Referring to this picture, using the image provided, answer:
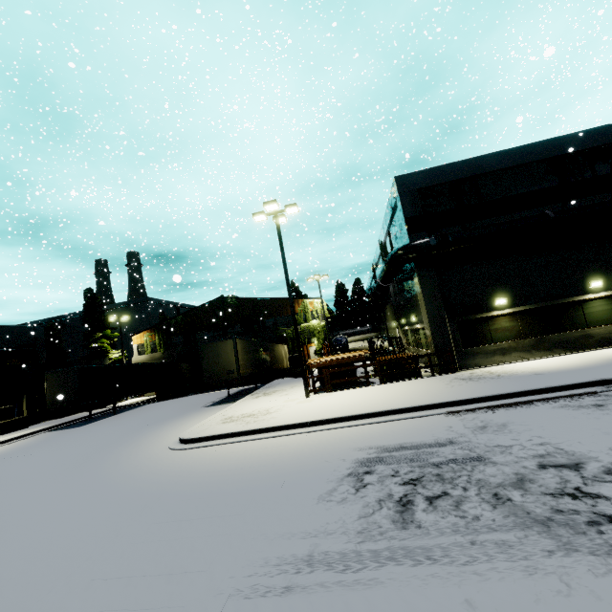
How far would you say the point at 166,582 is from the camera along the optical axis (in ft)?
13.9

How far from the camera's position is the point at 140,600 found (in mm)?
4012

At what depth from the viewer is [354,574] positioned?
380cm

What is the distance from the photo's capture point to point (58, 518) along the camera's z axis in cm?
696

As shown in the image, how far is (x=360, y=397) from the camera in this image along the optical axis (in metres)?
13.1

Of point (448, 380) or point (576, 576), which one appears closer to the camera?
point (576, 576)

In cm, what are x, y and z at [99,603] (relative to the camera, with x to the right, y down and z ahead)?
(-273, 395, 406)

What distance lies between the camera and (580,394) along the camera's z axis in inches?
355

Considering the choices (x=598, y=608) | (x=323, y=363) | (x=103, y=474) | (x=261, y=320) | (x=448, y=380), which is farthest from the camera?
(x=261, y=320)

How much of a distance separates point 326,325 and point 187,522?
28.3 metres

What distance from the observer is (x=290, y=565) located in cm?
413

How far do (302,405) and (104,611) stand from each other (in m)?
9.82

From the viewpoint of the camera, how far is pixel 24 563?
537cm

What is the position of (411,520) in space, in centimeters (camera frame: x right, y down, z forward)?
(160, 324, 462)

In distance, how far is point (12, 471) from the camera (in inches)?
473

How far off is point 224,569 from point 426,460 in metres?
4.40

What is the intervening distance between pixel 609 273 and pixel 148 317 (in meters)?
58.6

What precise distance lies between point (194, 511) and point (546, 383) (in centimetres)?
1070

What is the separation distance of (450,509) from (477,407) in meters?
5.59

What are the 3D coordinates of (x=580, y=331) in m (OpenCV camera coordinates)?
(13.66, 1.26, 15.20)

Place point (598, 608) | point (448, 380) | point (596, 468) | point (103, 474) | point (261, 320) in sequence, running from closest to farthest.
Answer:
point (598, 608), point (596, 468), point (103, 474), point (448, 380), point (261, 320)

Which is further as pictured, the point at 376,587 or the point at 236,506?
the point at 236,506

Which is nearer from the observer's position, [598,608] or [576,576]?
[598,608]
